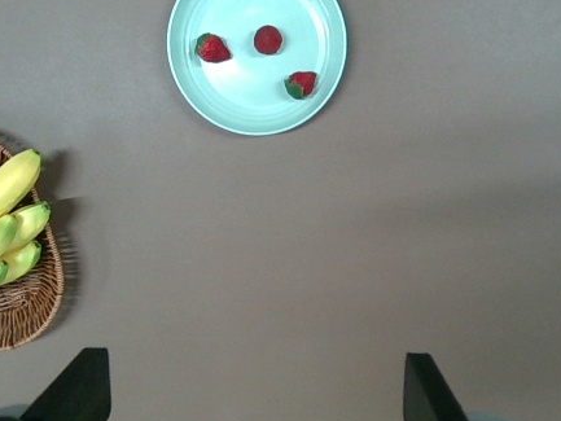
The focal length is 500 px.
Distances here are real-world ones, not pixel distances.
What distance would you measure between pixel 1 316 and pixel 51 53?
336mm

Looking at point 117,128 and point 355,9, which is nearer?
point 355,9

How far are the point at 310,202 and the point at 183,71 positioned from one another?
0.21 metres

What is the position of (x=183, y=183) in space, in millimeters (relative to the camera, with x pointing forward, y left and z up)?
(610, 117, 33)

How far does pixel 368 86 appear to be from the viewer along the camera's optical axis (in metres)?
0.58

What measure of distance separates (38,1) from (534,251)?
2.174 feet

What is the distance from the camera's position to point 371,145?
1.948 ft

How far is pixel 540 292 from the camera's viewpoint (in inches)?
24.69

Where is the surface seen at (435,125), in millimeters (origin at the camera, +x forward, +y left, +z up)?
(586, -184, 101)

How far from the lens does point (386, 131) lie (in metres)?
0.59

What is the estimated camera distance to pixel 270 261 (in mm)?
628

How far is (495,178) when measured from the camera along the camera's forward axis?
0.60 m

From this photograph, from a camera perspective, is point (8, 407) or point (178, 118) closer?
point (178, 118)

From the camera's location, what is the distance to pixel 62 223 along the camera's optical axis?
0.63 meters

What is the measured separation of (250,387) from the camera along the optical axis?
26.30 inches

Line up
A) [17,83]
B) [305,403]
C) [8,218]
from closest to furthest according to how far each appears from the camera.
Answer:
[8,218]
[17,83]
[305,403]

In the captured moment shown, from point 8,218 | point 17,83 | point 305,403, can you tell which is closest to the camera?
point 8,218

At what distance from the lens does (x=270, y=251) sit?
625 millimetres

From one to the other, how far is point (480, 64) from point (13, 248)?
0.57 metres

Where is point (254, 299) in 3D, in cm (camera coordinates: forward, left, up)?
(64.0, 3.2, -11.2)

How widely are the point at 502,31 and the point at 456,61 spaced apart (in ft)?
0.20

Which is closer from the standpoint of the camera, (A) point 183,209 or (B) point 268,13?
(B) point 268,13

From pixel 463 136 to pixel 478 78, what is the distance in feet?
0.23
